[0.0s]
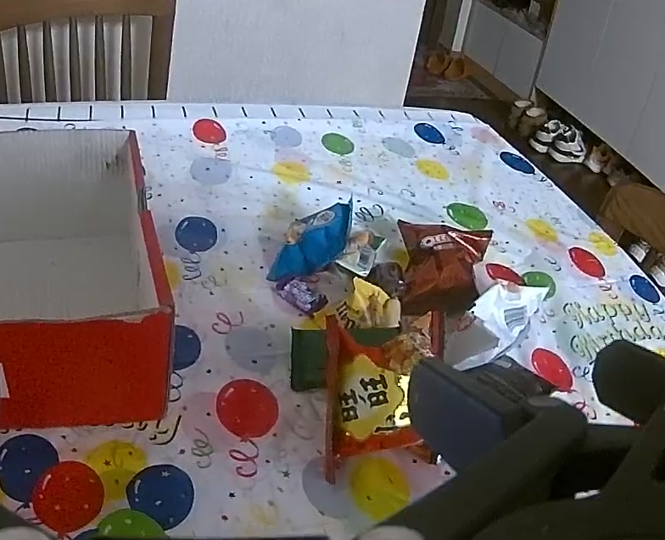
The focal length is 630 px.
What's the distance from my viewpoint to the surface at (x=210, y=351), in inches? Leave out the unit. 18.0
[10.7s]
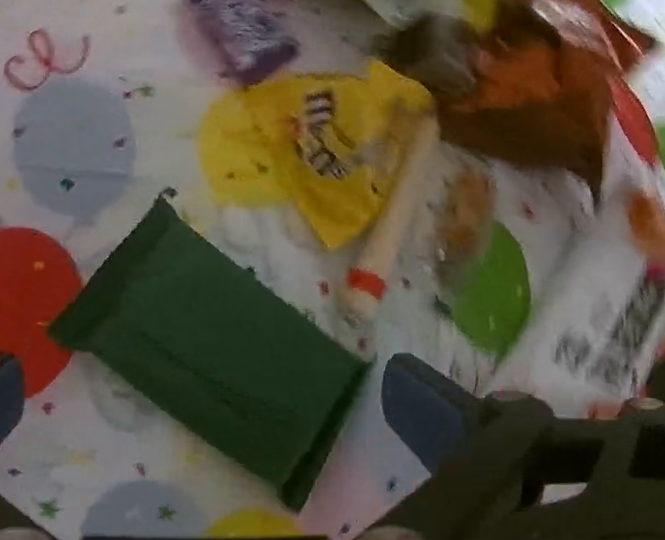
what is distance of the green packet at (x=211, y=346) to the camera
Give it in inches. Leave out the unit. 7.1
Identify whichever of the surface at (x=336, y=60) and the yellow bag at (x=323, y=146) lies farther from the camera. surface at (x=336, y=60)
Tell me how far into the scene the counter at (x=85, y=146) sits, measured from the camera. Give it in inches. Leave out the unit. 7.1
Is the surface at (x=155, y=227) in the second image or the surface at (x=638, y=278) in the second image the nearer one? surface at (x=155, y=227) in the second image
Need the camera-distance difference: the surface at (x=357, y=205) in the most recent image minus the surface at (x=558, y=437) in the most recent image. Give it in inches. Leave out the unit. 4.5
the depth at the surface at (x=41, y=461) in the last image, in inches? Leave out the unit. 6.1
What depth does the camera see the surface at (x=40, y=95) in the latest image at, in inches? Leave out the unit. 6.9
